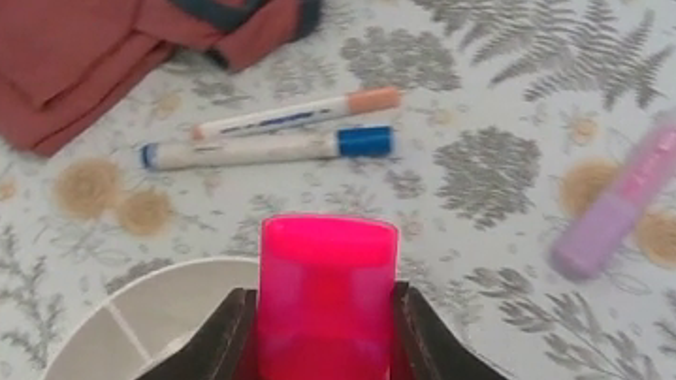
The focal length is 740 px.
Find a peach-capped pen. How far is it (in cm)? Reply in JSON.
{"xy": [381, 98], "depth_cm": 42.7}
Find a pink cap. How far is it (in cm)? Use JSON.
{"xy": [326, 279], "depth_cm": 13.1}
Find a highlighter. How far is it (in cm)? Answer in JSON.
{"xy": [590, 241], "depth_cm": 37.0}
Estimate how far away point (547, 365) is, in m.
0.362
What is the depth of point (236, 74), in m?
0.455
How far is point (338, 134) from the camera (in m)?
0.415
